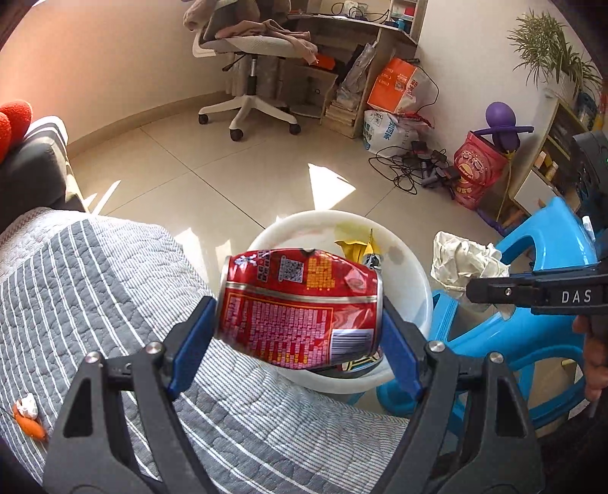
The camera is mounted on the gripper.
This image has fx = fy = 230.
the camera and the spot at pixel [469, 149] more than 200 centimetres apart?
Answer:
no
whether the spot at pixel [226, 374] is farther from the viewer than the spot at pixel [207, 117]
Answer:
no
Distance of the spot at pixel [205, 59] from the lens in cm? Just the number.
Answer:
113.6
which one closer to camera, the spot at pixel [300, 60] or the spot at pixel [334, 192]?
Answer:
spot at pixel [334, 192]
